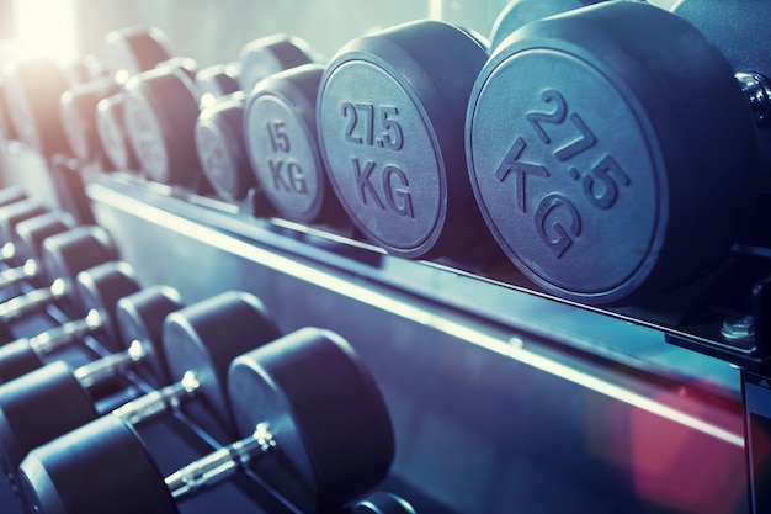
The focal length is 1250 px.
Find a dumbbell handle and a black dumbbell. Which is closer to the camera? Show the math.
Dumbbell handle: at (221, 464), depth ≈ 117.0 cm
Black dumbbell: at (404, 141), depth ≈ 88.7 cm
Comparison: 88.7 < 117.0
Closer: black dumbbell
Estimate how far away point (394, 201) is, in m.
0.92
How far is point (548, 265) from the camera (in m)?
0.83
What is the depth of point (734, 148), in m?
0.77
